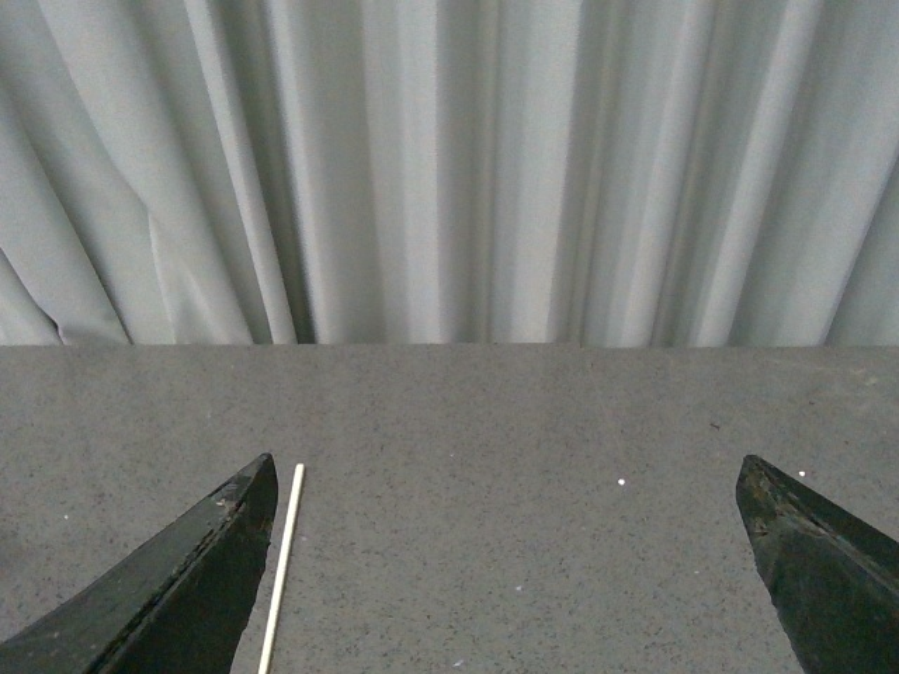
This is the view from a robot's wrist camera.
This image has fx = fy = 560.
how far do the fingers have to go forward to get to the chopstick seen at (281, 566)
Answer:
Close to 19.5 cm.
lateral delta fingertips to the chopstick seen at (281, 566)
Answer:
Probably 13.2 cm to the left.
